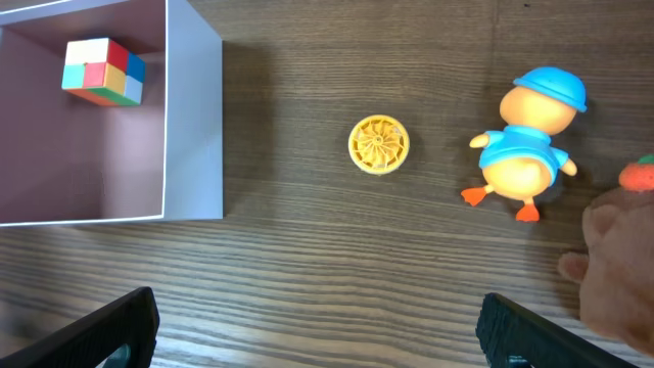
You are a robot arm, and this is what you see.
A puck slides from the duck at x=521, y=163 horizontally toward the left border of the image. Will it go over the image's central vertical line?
yes
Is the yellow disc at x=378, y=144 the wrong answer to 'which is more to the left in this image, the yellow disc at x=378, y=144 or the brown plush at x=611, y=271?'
no
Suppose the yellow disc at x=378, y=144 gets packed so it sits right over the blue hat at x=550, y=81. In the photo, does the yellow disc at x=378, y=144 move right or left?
right
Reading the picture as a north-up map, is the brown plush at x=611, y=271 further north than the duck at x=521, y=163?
no
